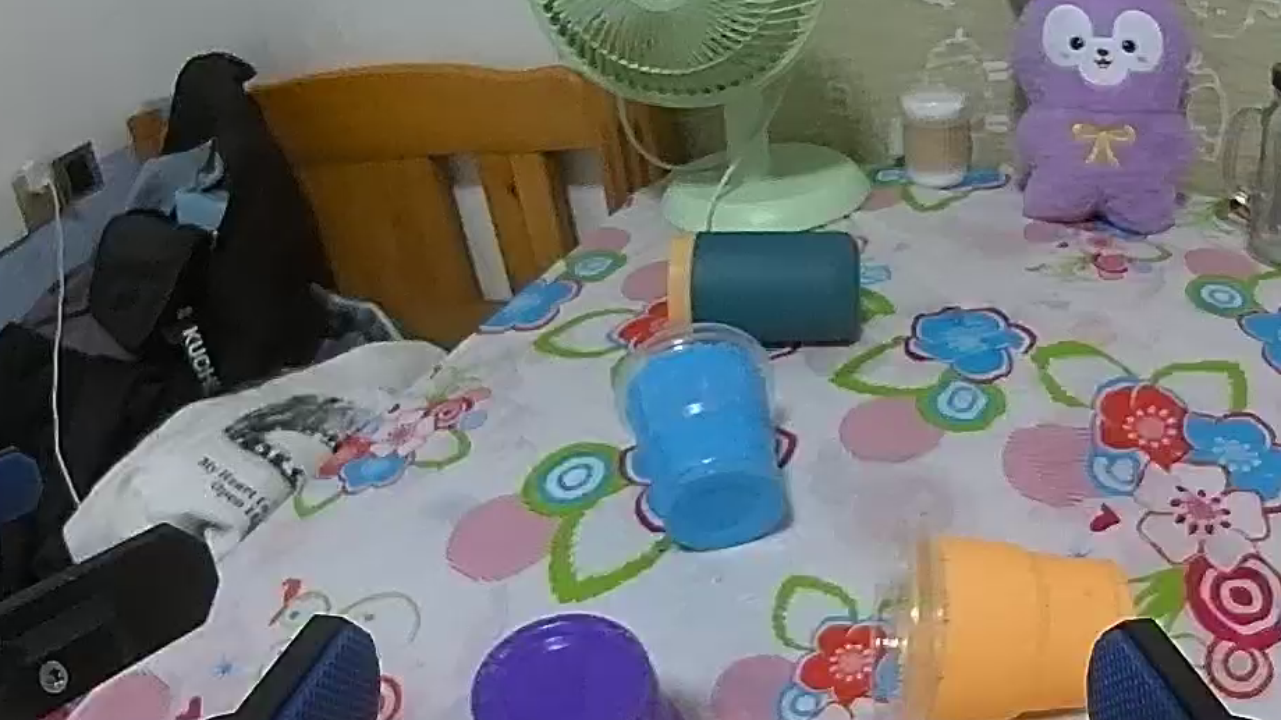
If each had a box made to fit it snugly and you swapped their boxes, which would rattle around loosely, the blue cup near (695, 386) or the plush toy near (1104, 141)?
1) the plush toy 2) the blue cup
2
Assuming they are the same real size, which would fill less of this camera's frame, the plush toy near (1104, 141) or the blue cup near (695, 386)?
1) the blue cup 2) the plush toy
2
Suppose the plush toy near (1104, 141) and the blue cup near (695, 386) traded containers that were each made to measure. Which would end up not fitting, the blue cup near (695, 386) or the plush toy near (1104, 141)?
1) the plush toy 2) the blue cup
1
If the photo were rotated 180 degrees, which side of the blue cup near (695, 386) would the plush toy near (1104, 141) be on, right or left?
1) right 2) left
2
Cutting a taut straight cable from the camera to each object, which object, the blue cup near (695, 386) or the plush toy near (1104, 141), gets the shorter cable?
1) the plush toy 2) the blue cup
2
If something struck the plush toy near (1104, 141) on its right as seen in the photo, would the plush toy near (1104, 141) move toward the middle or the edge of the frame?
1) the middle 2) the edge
1
